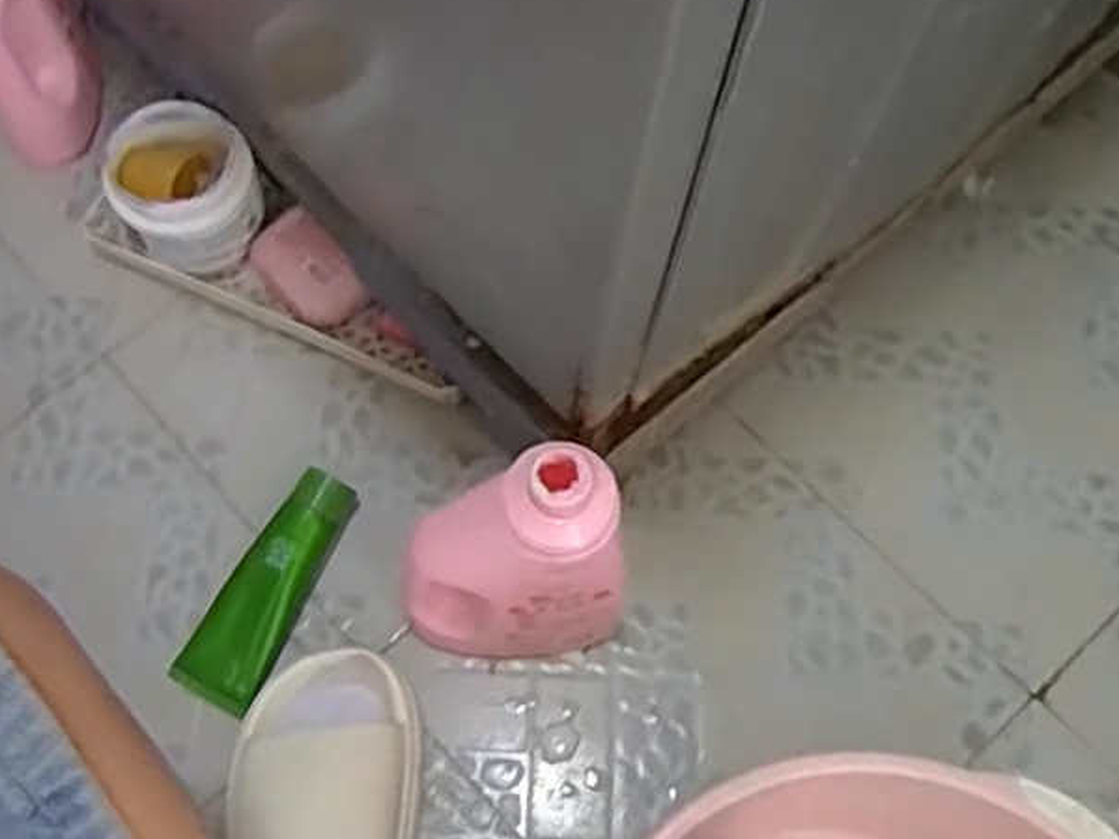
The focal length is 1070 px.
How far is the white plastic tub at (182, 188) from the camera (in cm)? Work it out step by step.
Opposite edges: (184, 101), (184, 274)
True span ≈ 12.2 cm
Span in pixels = 274 - 101 = 173 px
Distance = focal length · true span / span in pixels = 1070 · 12.2 / 173 = 75.5 cm
